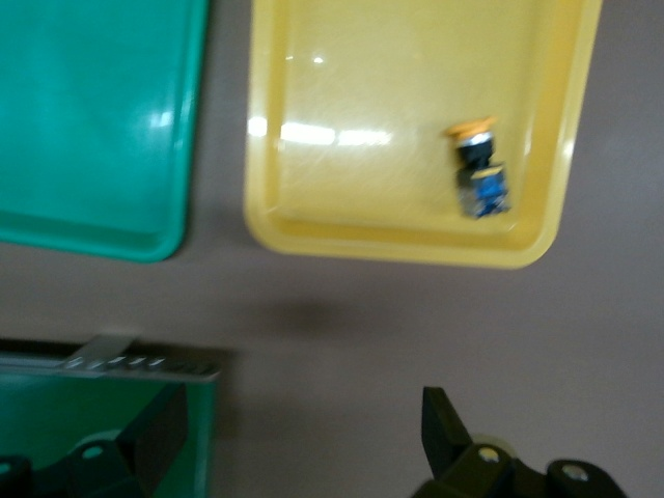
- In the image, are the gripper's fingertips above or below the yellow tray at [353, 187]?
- below
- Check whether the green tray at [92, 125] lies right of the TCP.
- nope
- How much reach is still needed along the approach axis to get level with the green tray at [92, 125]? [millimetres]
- 180mm
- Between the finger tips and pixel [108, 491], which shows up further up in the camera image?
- the finger tips
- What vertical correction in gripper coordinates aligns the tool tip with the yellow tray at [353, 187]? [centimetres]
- 9.3cm up
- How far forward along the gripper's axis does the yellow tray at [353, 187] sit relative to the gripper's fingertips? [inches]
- 7.8in
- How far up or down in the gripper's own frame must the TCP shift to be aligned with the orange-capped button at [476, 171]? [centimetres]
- 10.4cm up
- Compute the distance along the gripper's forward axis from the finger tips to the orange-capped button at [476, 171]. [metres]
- 0.172m
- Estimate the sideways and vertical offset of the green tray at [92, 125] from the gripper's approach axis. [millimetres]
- 185mm to the left / 143mm up
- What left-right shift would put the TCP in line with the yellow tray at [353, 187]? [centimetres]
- 2.9cm to the right
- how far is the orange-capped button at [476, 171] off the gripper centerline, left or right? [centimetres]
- 12.7cm to the right
